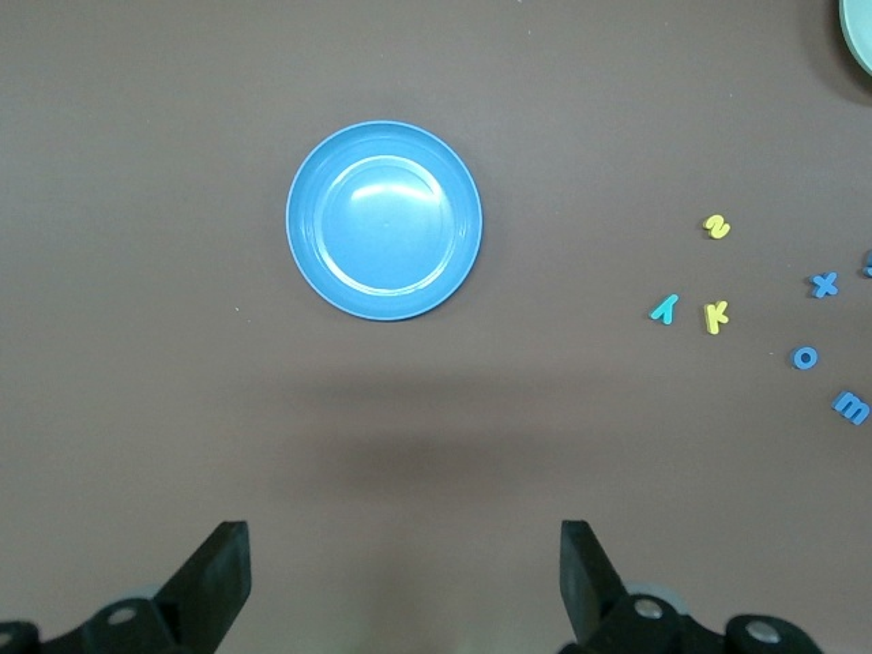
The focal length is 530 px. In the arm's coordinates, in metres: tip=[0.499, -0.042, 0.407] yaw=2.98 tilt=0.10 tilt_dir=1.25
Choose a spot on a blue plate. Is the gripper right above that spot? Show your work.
Blue plate: pixel (383, 198)
Going straight down, the gripper lands at: (436, 319)
Gap right in the picture ≈ -0.052 m
Gap up in the picture ≈ 0.128 m
Picture right, in the arm's axes = (cos(yaw), sin(yaw)) = (cos(2.98), sin(2.98)) = (-0.987, 0.161)
Picture up, in the arm's axes = (-sin(yaw), cos(yaw)) = (-0.161, -0.987)
Move = gap right × picture right + gap up × picture up = -0.052 × (-0.987, 0.161) + 0.128 × (-0.161, -0.987) = (0.031, -0.135) m
Goal = tip + move = (0.499, -0.042) + (0.031, -0.135) = (0.530, -0.177) m
Length of the move = √(0.031² + (-0.135)²) = 0.139 m
Lined up (within 0.02 m)? 0.139 ≥ 0.02, so no
